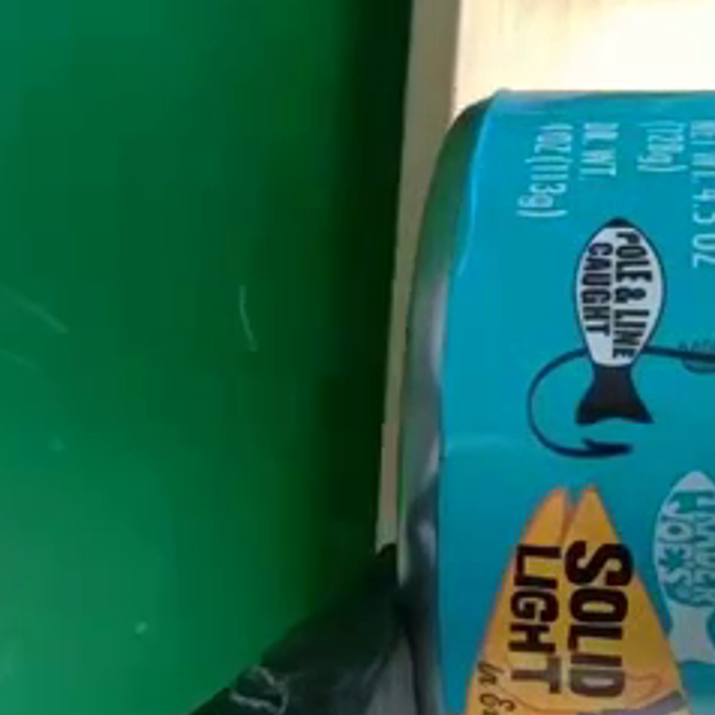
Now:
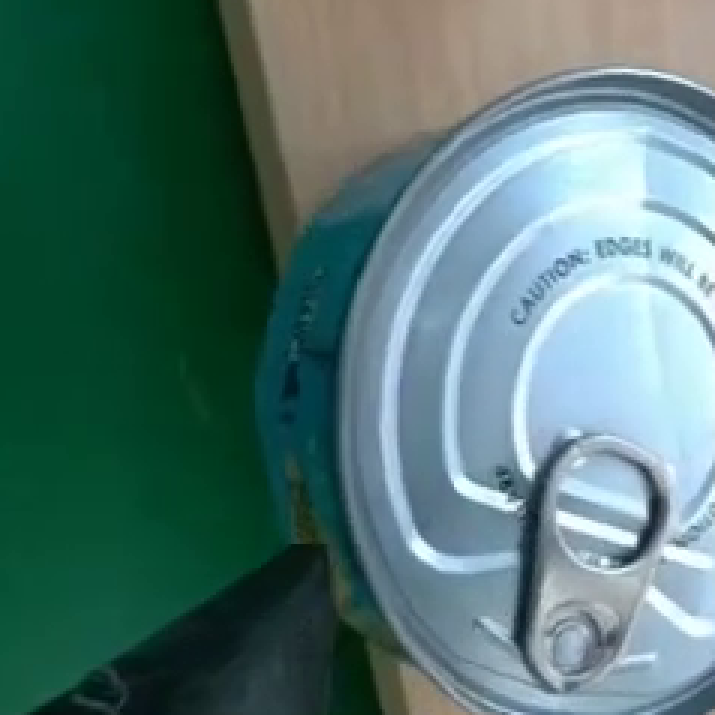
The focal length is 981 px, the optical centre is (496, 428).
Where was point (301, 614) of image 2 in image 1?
on the gripper
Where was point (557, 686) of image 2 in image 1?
hidden
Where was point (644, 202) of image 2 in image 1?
hidden
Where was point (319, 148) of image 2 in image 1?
hidden
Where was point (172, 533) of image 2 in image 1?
[194, 455]
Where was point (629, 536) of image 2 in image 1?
hidden
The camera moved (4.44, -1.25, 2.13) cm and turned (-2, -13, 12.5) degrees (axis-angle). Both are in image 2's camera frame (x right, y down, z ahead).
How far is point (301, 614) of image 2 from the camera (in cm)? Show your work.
Same point in image 1: it moves with the camera, so can't triangulate
Depth ≈ 8.9 cm
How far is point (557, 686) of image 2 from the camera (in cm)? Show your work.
Same point in image 1: hidden, so can't triangulate
Depth ≈ 12.2 cm
